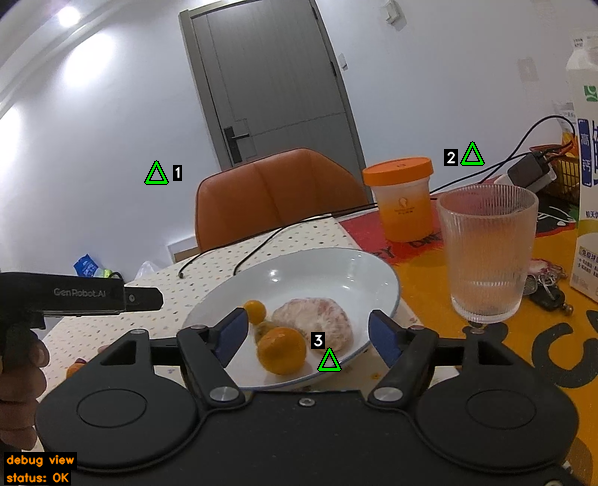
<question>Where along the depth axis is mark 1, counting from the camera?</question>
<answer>159.5 centimeters</answer>
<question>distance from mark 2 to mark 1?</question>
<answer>174.6 centimeters</answer>
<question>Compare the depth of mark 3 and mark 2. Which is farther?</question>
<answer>mark 2</answer>
